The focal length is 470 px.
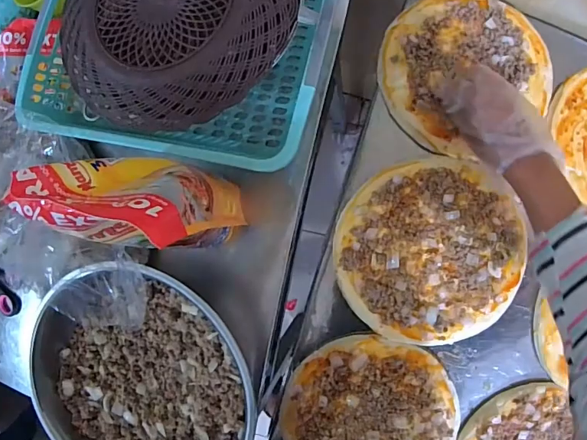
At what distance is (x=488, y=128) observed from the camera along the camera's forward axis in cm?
39.0

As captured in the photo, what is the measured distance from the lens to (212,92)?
0.360 m

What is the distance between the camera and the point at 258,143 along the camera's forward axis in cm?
48.3

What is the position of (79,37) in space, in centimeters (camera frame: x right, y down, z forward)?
(-19.1, -15.9, 36.0)

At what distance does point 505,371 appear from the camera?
1.600 feet

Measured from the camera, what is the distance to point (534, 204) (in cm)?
37.4

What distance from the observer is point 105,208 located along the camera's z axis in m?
0.246

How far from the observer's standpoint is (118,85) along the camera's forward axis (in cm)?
36.3

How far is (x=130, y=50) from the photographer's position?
355mm

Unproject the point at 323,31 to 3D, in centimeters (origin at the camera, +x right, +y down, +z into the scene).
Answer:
(2.2, -15.9, 37.4)

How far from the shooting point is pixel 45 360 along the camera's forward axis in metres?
0.463

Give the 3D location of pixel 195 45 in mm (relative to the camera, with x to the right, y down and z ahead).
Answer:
(-80, -137, 348)
